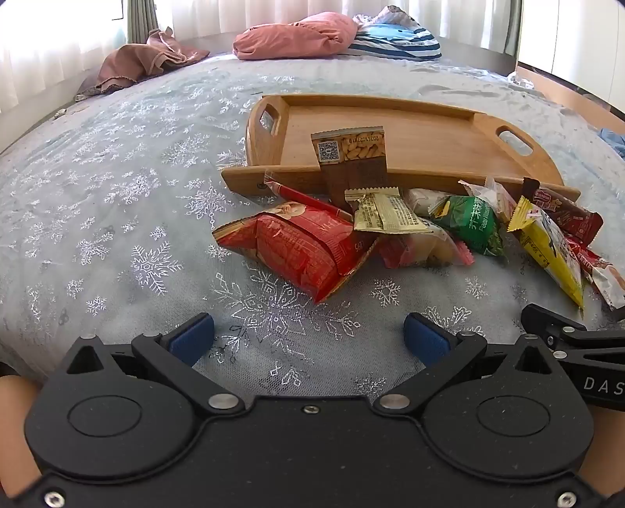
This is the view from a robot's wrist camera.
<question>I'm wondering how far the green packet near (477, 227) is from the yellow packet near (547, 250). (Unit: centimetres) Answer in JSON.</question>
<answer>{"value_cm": 5.4}</answer>
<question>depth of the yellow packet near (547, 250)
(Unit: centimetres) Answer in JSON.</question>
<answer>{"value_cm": 14.3}</answer>
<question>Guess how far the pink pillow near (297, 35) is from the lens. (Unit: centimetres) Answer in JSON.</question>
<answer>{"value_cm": 92.1}</answer>
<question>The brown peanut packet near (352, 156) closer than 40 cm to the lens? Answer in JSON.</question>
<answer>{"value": true}</answer>
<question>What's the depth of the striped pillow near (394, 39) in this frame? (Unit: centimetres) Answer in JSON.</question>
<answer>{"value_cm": 106.6}</answer>
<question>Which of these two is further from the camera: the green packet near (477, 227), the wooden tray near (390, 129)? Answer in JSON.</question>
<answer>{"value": "wooden tray"}</answer>
